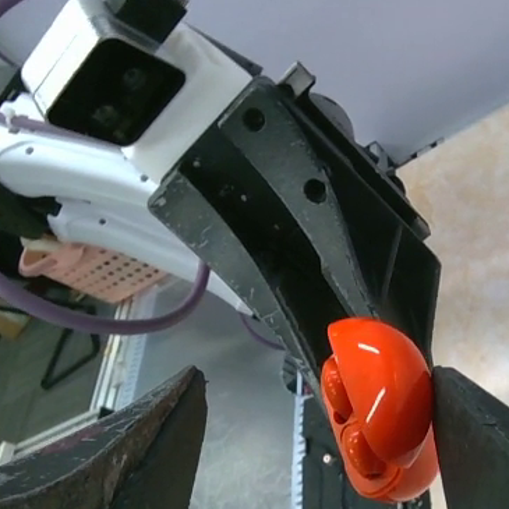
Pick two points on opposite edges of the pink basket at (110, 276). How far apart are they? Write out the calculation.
Real span ≈ 19.8 cm
Edge pixels: (27, 250), (145, 288)
Span in pixels = √((145 - 27)² + (288 - 250)²) = 124 px
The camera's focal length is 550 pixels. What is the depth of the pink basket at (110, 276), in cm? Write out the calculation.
Depth = focal length · real span / span in pixels = 550 · 19.8 / 124 = 87.8 cm
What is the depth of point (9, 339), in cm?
399.4
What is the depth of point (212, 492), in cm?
63.4
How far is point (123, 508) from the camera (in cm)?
8.7
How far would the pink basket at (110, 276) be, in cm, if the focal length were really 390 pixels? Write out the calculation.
Depth = focal length · real span / span in pixels = 390 · 19.8 / 124 = 62.3 cm
